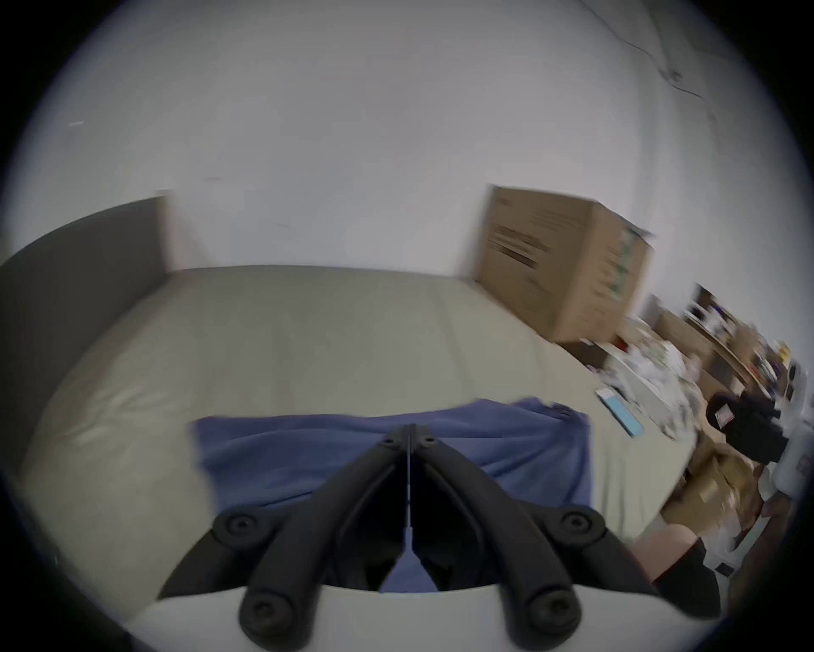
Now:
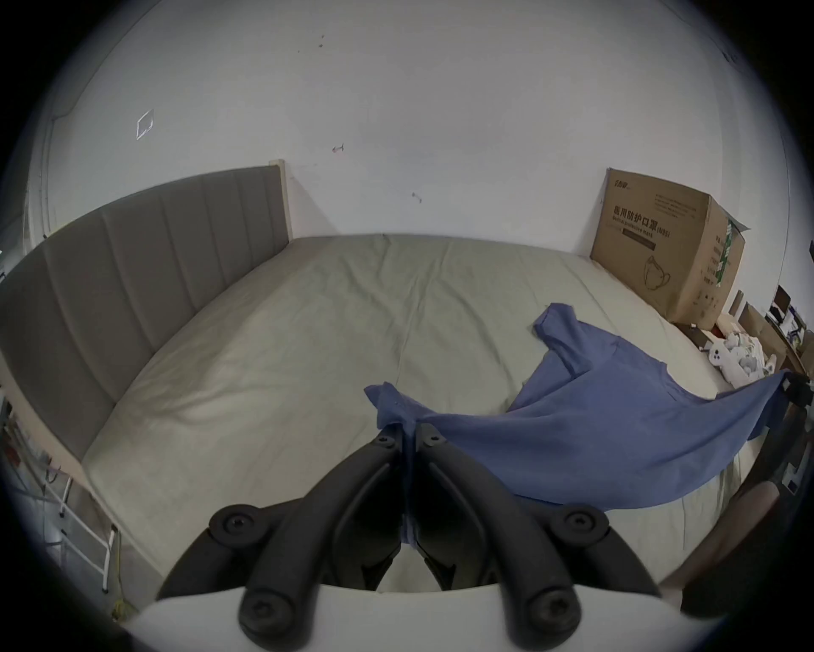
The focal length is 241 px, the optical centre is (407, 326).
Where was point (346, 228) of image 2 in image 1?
[223, 259]
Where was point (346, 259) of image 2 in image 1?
[205, 297]
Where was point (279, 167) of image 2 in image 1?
[164, 198]
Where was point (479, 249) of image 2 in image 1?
[340, 279]
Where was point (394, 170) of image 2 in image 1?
[266, 200]
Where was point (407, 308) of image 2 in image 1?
[229, 353]
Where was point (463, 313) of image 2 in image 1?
[277, 356]
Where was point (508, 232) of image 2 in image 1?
[381, 259]
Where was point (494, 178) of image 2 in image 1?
[365, 205]
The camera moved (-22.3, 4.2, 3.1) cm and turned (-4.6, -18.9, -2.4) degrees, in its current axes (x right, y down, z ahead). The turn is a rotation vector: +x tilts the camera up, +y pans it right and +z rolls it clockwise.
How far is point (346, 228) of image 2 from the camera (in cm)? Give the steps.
Same point in image 1: (223, 259)
Lens distortion: too large to triangulate
Depth ≈ 101.9 cm
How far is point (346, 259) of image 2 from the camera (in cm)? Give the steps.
Same point in image 1: (205, 297)
Lens distortion: too large to triangulate
Depth ≈ 73.6 cm
